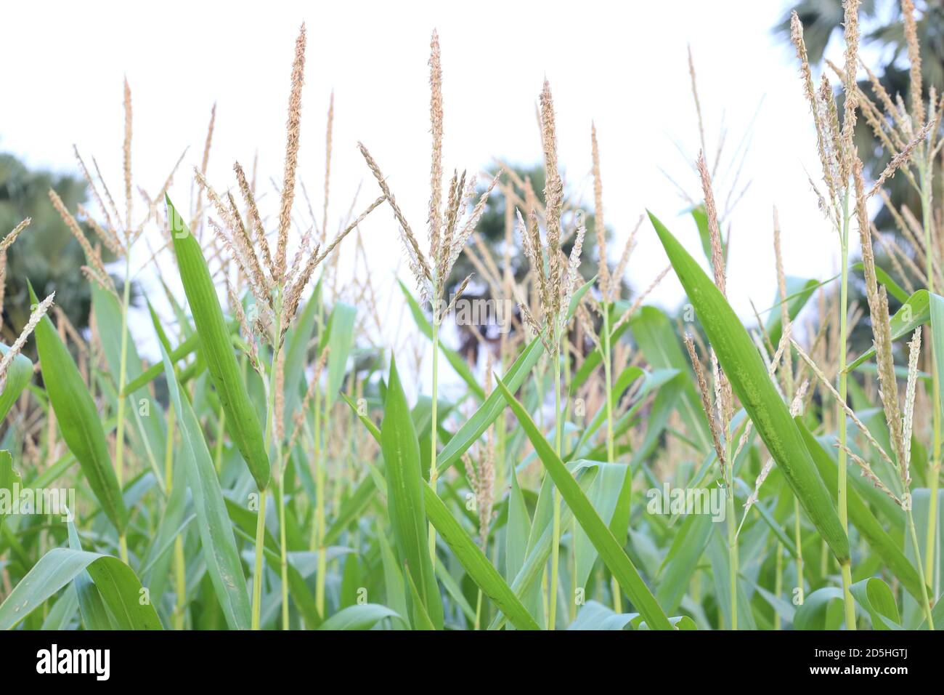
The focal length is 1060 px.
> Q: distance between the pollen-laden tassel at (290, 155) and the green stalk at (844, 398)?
approximately 59.8cm
